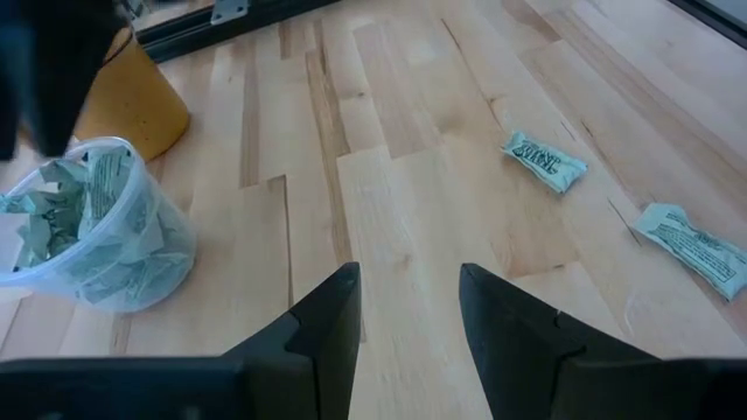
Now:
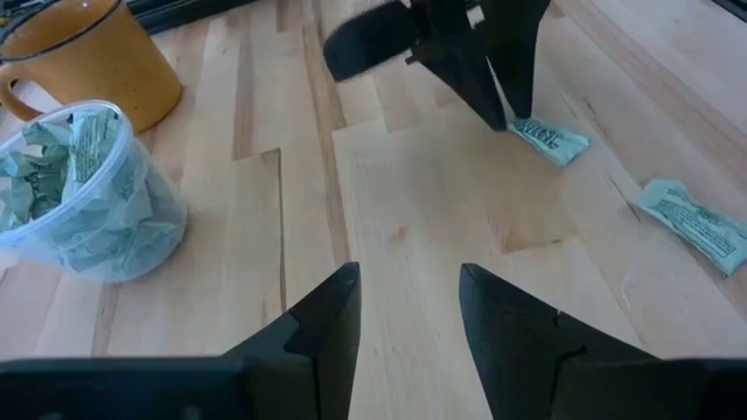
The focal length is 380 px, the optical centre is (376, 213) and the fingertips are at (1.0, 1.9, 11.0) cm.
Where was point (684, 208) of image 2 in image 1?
[683, 232]
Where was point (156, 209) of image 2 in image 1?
[168, 240]
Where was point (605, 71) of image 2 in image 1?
[601, 95]
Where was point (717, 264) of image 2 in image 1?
[718, 289]
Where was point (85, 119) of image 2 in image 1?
[100, 157]
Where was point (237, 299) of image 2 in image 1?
[247, 328]
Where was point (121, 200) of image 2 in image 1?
[135, 234]
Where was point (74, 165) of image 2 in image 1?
[89, 202]
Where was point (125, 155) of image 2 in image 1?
[138, 191]
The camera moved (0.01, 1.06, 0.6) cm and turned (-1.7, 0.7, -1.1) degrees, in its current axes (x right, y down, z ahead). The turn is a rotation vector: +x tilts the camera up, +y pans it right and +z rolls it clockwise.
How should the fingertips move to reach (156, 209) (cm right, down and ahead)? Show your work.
In image 1: (168, 240)
Lens distortion: small
With the camera's turn undone = (168, 240) rotated by (1.7, -0.7, 1.1) degrees = (162, 225)
Shift in y = 225 - 209 = 16 px
Pixels from centre = 225 - 213 = 12 px
Depth = (focal length × move down - pixels from centre × move ahead) / shift = (380 × 1.06 - 12 × 0.6) / 16 = (402.8 - 7.2) / 16 = 395.6 / 16 = 24.7 cm
Right of the camera = (x - centre x) × depth / focal length = (156 - 376) × 24.7 / 380 = -14.3 cm
Down from the camera = (y - centre y) × depth / focal length = (209 - 213) × 24.7 / 380 = -0.3 cm
Offset = (right, down, depth) - fingertips = (-14.3, -0.3, 24.7) - (1.0, 1.9, 11.0) = (-15.3, -2.2, 13.7) cm
If I closed now, would that point be between the fingertips? no
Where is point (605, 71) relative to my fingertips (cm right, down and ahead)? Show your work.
In image 1: (601, 95)
Lens distortion: small
With the camera's turn undone = (601, 95) rotated by (1.7, -0.7, 1.1) degrees = (599, 88)
Shift in y = 88 - 71 = 17 px
Pixels from centre = 88 - 213 = -125 px
Depth = (focal length × move down - pixels from centre × move ahead) / shift = (380 × 1.06 - (-125) × 0.6) / 17 = (402.8 - (-75)) / 17 = 477.8 / 17 = 28.1 cm
Right of the camera ≈ 17.1 cm
Down from the camera ≈ -10.7 cm
Offset = (right, down, depth) - fingertips = (17.1, -10.7, 28.1) - (1.0, 1.9, 11.0) = (16.1, -12.6, 17.1) cm
If I closed now, would that point be between the fingertips? no
